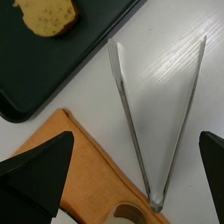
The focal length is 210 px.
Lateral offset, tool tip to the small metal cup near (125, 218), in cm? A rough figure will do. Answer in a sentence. I need to move sideways to line up with the small metal cup near (125, 218), and the move is 2 cm left.
